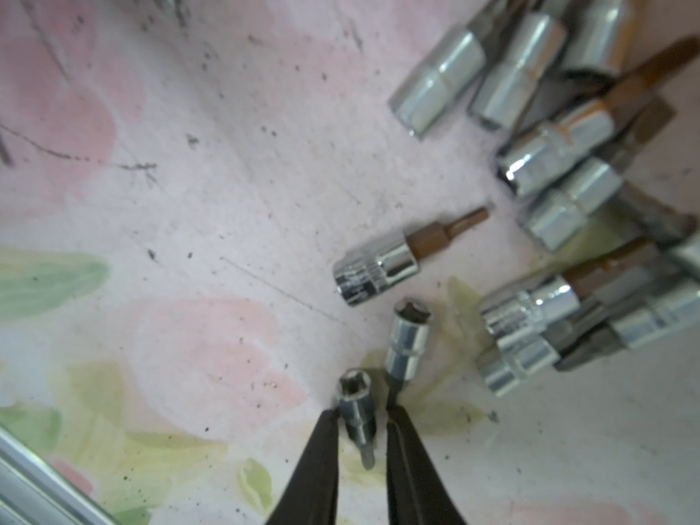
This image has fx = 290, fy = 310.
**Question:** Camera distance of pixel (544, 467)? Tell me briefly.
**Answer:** Close to 9.4 centimetres.

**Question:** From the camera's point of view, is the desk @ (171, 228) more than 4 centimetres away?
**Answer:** yes

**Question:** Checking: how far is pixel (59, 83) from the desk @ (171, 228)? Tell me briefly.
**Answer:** I'd say 4.2 centimetres.

